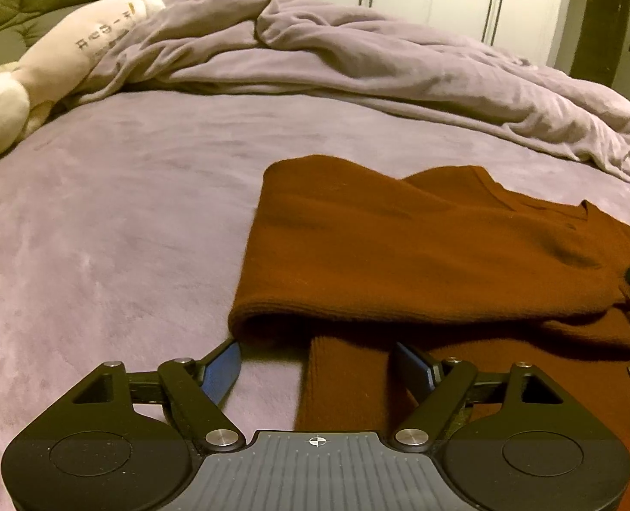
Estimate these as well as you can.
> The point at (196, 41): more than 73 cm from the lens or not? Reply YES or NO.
NO.
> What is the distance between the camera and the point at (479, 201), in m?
0.28 m.
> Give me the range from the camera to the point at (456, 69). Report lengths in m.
0.45 m.
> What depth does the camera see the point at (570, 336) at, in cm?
14 cm.
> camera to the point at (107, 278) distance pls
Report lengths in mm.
184 mm.
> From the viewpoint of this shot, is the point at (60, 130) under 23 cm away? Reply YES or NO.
NO.
